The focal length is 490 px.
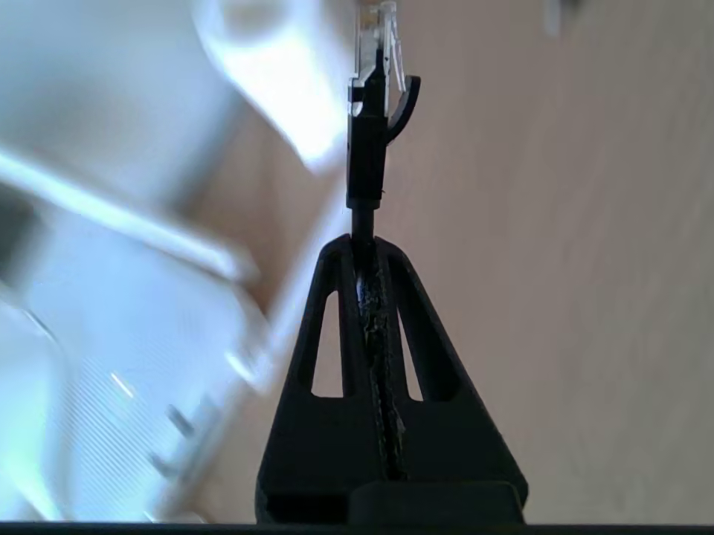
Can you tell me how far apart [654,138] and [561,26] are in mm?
94

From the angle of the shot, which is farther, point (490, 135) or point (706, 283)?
point (490, 135)

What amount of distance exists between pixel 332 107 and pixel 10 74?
183mm

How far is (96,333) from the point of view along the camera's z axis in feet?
1.114

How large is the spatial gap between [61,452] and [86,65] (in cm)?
27.7

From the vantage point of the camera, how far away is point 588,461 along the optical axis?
0.251 meters

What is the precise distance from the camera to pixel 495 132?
1.032 feet

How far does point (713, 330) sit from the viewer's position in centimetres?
24.8

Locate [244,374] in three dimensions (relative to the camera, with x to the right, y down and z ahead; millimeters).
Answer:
(-75, 71, 313)

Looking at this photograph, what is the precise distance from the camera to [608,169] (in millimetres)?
284

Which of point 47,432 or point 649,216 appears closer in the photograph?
point 649,216

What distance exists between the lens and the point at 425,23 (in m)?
0.348

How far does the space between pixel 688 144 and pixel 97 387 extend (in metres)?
0.410

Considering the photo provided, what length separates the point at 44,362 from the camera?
1.040ft

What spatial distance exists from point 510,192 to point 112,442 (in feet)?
1.056

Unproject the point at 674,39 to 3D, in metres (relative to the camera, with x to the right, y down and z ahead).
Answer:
(0.179, -0.129, 0.287)

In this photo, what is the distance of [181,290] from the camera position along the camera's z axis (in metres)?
0.337

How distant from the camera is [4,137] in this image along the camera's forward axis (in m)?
0.254

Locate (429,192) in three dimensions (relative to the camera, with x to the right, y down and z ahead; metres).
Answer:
(0.046, -0.049, 0.321)
